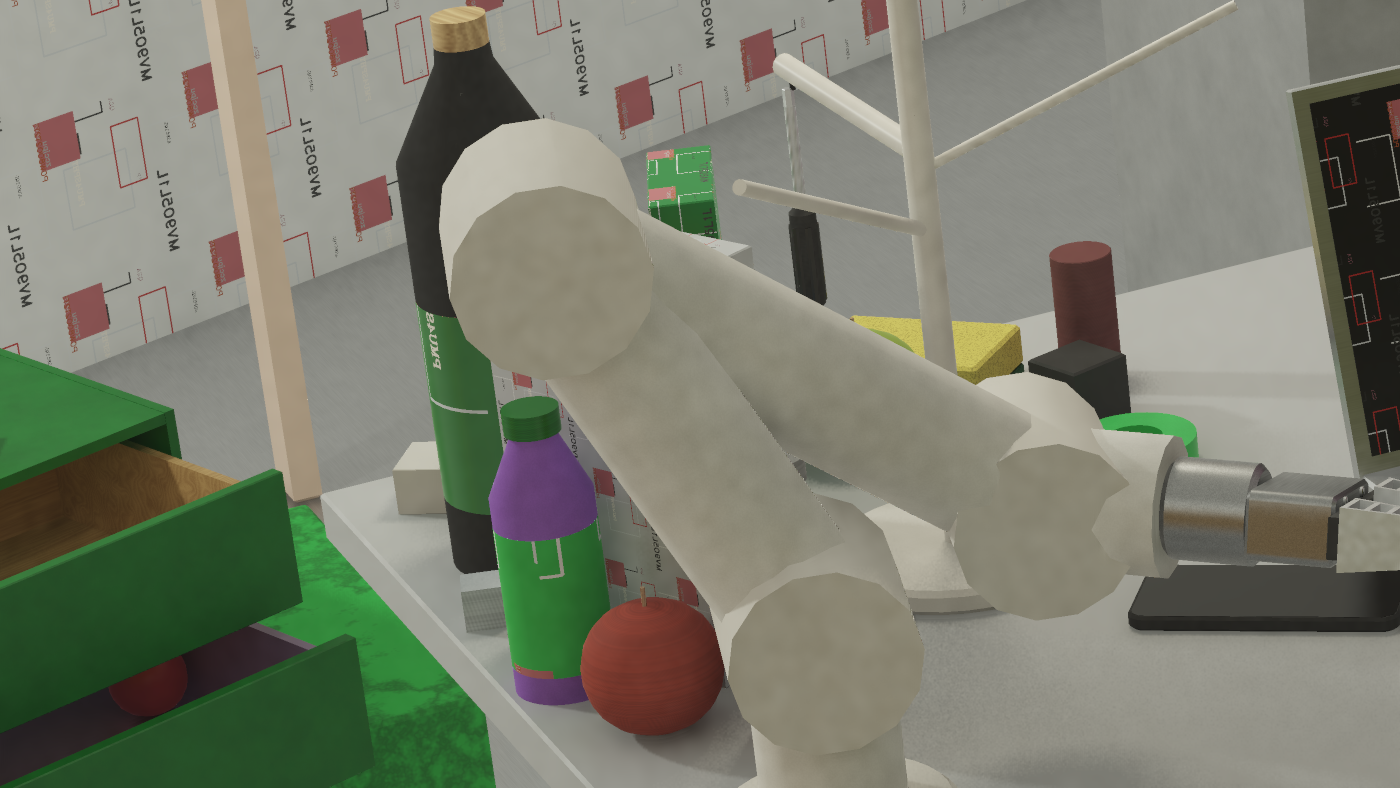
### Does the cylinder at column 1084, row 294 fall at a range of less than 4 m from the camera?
yep

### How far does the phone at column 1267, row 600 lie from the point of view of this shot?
2.67 m

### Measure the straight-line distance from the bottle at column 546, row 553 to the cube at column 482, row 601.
0.13 m

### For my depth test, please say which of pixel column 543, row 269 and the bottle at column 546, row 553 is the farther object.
the bottle at column 546, row 553

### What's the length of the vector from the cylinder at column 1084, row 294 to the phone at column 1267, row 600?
0.35 m

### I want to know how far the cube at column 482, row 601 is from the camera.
2.77 m

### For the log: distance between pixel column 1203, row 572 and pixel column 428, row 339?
0.44 m

